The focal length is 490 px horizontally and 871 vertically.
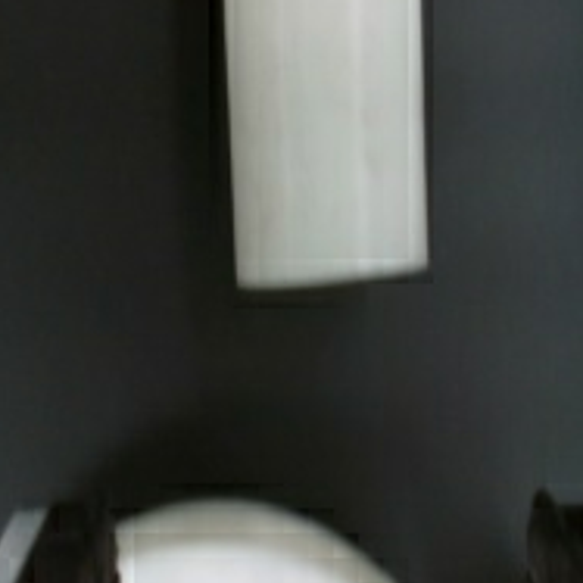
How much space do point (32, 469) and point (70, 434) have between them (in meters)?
0.010

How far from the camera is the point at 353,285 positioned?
132 millimetres

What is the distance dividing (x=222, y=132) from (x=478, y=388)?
0.079 m

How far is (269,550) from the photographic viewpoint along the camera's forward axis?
0.116 metres

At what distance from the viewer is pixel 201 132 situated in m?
0.128

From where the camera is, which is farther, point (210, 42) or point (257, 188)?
point (210, 42)

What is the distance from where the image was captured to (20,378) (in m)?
0.126

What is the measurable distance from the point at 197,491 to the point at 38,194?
0.194 feet

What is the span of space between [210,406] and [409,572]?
59 millimetres

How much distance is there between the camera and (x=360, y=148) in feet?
0.310

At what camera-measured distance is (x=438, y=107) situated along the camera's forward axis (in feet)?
0.437

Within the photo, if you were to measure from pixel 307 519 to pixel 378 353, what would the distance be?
0.031 meters

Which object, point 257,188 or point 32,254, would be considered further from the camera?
point 32,254

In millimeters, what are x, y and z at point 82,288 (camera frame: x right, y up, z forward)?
(-54, 0, 127)

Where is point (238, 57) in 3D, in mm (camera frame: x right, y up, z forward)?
(-11, 26, 97)

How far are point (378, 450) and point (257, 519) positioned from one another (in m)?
0.034

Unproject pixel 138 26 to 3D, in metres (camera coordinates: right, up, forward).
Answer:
(-0.039, 0.039, 0.127)

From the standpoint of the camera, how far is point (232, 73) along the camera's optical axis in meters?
0.099

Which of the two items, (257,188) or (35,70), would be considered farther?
(35,70)

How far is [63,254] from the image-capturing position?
126 millimetres

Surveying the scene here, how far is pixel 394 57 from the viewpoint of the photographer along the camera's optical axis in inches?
3.78
